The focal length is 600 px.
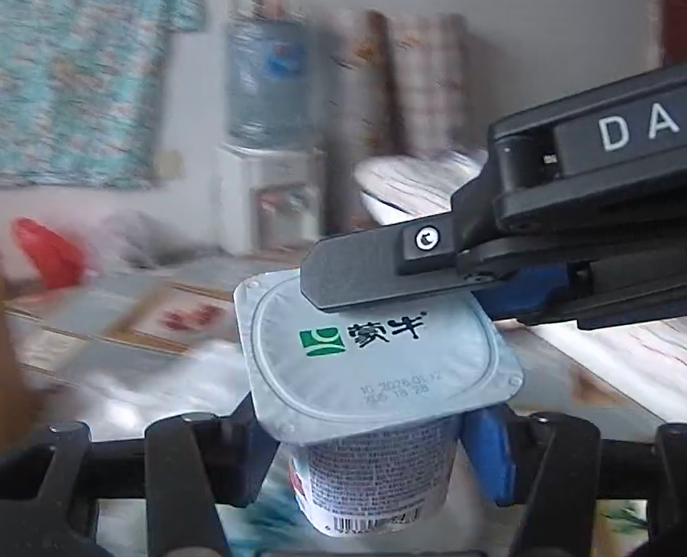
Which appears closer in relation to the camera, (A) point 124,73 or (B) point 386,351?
(B) point 386,351

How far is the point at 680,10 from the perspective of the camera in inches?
92.44

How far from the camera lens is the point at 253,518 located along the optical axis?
0.22m

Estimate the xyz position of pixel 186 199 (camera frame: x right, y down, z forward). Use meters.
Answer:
(-0.515, -0.254, 1.908)

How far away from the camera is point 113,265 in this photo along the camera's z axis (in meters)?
1.69

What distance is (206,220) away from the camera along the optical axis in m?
1.97

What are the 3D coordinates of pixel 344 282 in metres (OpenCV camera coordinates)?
(0.000, 0.001, 0.148)

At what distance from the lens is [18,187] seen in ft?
5.35

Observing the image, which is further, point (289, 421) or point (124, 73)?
point (124, 73)

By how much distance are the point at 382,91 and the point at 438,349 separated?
1.90m

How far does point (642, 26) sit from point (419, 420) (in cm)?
304.2

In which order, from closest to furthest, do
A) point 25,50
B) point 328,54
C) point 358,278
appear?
1. point 358,278
2. point 25,50
3. point 328,54

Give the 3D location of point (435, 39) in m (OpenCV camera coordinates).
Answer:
(0.295, -0.780, 1.842)

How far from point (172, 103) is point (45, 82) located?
0.41 metres

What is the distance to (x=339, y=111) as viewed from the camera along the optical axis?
6.220 ft

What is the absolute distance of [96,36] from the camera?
1.58 meters

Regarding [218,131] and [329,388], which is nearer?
[329,388]

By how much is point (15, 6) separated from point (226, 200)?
916 millimetres

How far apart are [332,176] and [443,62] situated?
531mm

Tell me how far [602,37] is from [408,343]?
2.77 metres

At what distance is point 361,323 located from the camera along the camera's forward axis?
0.15 m

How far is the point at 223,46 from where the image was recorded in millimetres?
1777

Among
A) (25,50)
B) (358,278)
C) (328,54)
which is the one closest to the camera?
(358,278)
